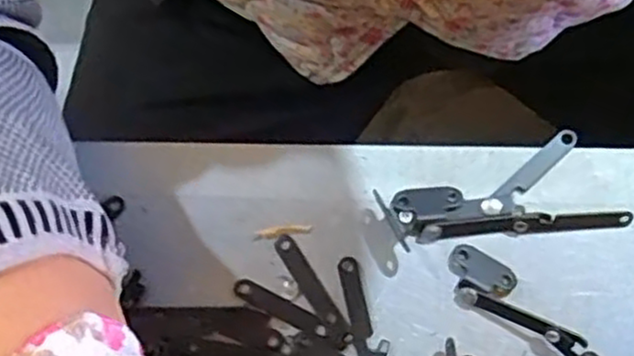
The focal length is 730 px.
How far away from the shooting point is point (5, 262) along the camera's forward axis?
8.72 inches

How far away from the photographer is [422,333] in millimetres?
302

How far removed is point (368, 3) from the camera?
14.57 inches

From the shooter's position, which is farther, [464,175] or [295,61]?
[295,61]

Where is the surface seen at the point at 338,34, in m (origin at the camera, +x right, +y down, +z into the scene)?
(0.013, -0.085, 0.436)

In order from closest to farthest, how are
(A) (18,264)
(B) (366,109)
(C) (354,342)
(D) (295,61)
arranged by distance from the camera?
(A) (18,264) → (C) (354,342) → (D) (295,61) → (B) (366,109)

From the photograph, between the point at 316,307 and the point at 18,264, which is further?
the point at 316,307

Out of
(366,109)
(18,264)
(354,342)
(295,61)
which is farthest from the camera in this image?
(366,109)

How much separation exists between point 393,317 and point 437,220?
0.148 feet

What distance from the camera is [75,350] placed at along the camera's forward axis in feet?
0.686

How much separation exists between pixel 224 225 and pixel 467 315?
0.362 feet

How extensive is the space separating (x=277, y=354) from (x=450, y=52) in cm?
31.3

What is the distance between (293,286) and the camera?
309mm

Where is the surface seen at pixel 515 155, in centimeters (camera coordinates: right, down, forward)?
(8.6, -1.0, 31.1)

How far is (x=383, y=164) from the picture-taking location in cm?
31.6

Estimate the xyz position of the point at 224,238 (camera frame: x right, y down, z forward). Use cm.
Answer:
(-3.9, 2.6, 31.4)

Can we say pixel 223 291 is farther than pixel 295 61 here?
No

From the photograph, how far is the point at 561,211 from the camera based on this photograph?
11.94 inches

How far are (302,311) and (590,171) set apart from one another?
13.8cm

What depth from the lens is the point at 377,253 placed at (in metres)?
0.309

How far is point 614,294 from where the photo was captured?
0.298m

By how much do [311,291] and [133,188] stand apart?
8.9cm

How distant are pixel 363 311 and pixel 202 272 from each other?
0.235 ft
